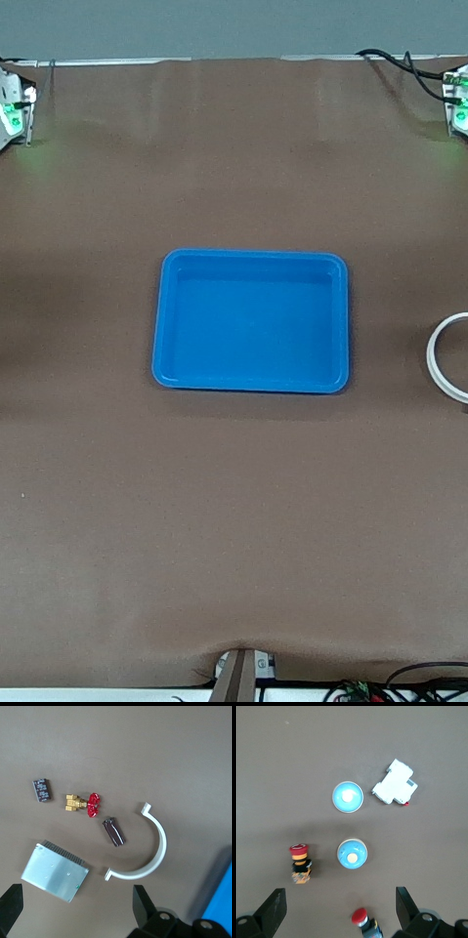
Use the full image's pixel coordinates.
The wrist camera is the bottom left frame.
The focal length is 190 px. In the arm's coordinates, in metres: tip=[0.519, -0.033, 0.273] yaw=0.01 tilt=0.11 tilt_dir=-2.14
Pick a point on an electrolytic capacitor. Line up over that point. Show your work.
Electrolytic capacitor: at (113, 832)
Going straight down, the gripper lands at: (92, 829)
Offset right in the image ≈ 0.047 m
Offset up in the image ≈ -0.002 m
Image right, in the arm's axes = (cos(yaw), sin(yaw)) = (cos(0.01), sin(0.01)) = (1.000, 0.010)
Image up, in the arm's axes = (-sin(yaw), cos(yaw)) = (-0.010, 1.000)
Move = offset right · image right + offset up · image up = 0.047 · (1.000, 0.010) + (-0.002) · (-0.010, 1.000) = (0.047, -0.002) m
Target = tip + move = (0.519, -0.033) + (0.047, -0.002) = (0.566, -0.035) m
Length of the move = √(0.047² + (-0.002)²) = 0.047 m
Lined up before moving (within 0.02 m)? 0.047 ≥ 0.02, so no
